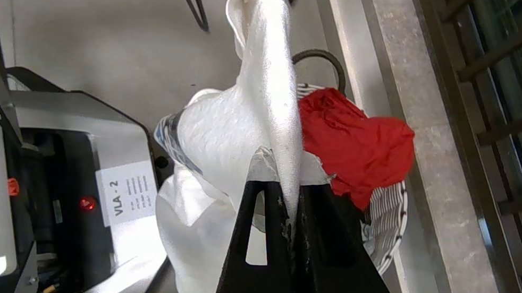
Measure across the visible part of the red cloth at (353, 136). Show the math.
Actual size ~ 20.5 cm
Opposite edges: (318, 91), (391, 184)
Size in pixels = sqrt((391 - 318)**2 + (184 - 91)**2) = 118 px
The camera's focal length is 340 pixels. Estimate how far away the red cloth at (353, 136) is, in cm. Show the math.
Distance from the camera = focal length * actual size / size in pixels = 340 * 20.5 / 118 = 59.1 cm
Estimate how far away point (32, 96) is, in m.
0.646
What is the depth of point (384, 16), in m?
0.725
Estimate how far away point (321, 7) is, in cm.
100.4
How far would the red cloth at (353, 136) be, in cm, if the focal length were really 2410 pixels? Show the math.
Distance from the camera = focal length * actual size / size in pixels = 2410 * 20.5 / 118 = 418.7 cm
